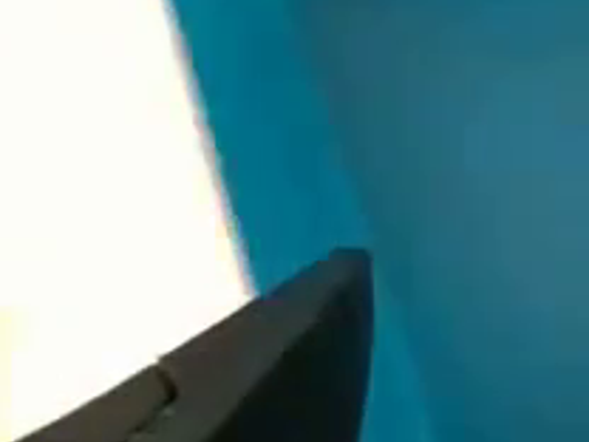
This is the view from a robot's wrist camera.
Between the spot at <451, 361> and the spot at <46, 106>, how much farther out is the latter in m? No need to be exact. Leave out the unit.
0.07
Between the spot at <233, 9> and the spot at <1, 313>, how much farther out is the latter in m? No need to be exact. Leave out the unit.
0.05
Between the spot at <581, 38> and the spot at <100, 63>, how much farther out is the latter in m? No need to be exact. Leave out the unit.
0.06
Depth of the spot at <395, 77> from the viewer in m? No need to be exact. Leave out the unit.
0.26
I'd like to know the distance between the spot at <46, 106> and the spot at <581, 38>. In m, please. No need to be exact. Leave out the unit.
0.17
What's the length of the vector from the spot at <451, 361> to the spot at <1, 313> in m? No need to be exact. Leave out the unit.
0.14
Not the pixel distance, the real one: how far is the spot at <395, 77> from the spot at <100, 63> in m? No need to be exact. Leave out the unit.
0.10
